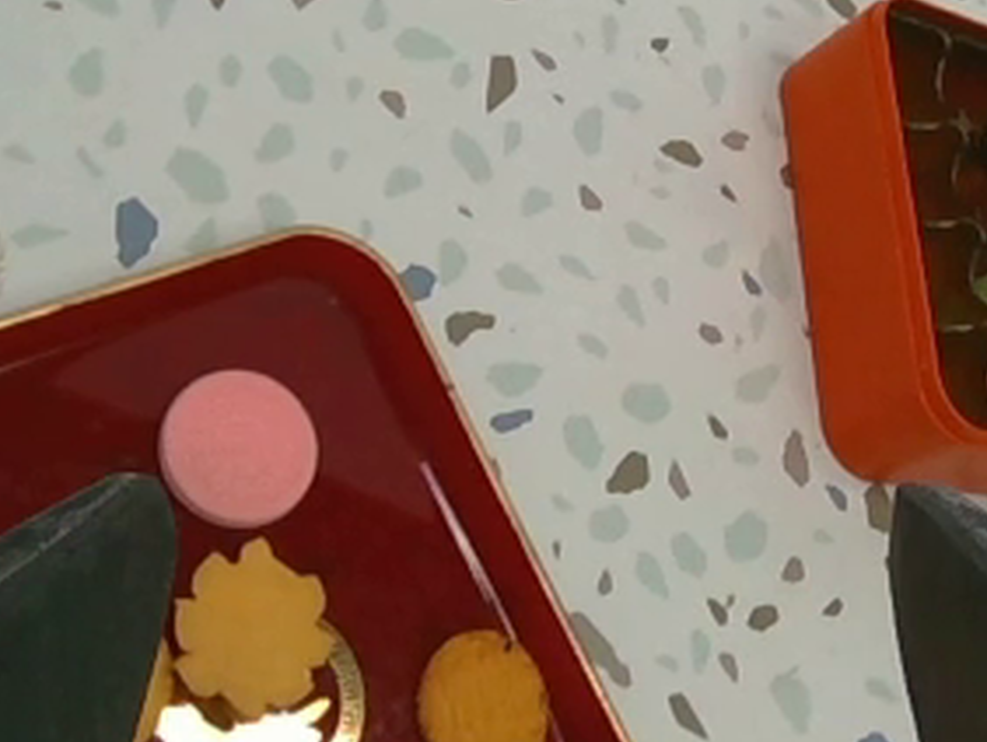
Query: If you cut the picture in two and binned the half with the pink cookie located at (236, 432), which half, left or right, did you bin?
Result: Left
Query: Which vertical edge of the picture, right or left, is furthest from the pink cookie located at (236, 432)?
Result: Right
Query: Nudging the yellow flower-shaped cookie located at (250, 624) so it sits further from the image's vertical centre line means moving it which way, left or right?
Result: Left
